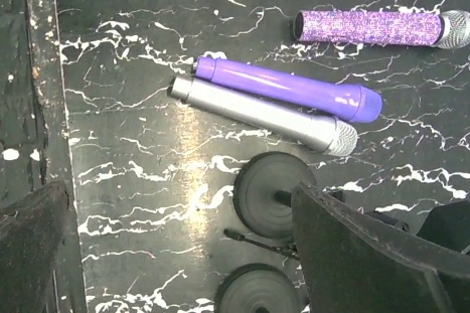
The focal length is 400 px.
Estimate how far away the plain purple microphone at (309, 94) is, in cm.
49.1
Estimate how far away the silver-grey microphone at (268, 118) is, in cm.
48.3
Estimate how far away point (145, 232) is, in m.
0.484
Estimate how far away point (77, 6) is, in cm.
47.5
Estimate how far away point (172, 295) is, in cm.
48.8
